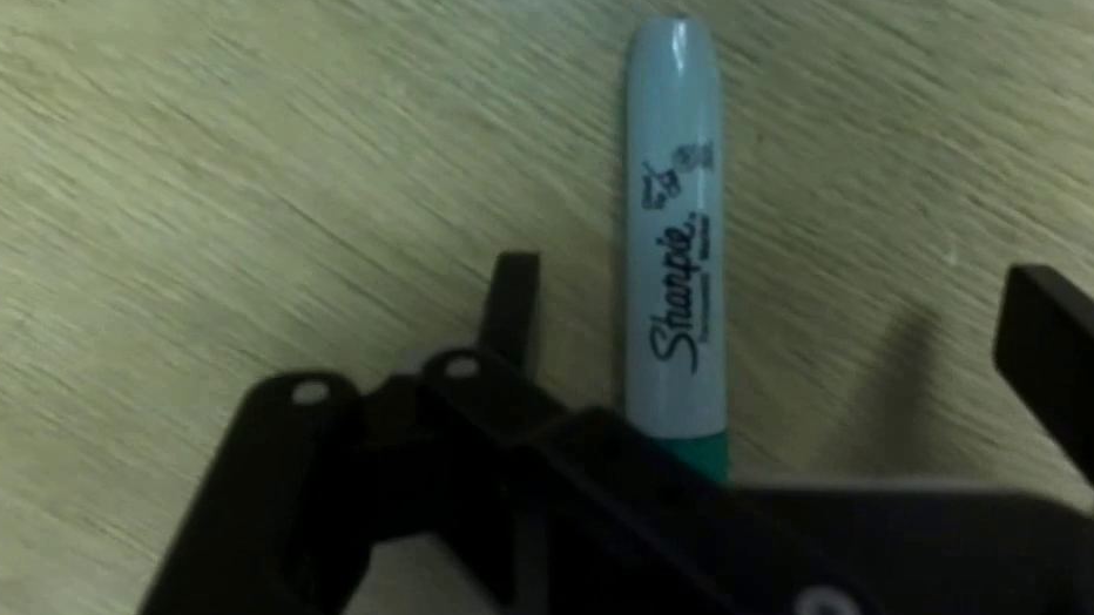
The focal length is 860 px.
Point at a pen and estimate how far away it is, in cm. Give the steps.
Pixel: (675, 163)
Endpoints: (626, 249), (722, 247)
Size in pixels = sqrt((722 - 626)^2 + (249 - 247)^2) = 96 px
True size: about 2.0 cm
Depth = focal length * true size / size in pixels = 860 * 2.0 / 96 = 17.9 cm
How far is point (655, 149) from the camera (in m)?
0.174
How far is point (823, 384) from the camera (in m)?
0.194
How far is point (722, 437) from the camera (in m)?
0.186
